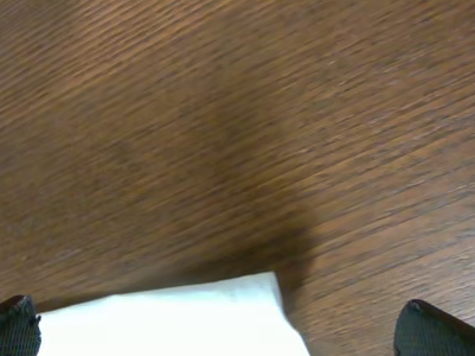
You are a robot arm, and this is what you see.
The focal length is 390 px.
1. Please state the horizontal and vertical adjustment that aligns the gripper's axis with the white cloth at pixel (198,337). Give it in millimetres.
7 millimetres to the left / 40 millimetres down.
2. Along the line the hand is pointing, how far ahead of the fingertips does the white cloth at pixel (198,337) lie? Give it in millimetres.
About 31 millimetres.
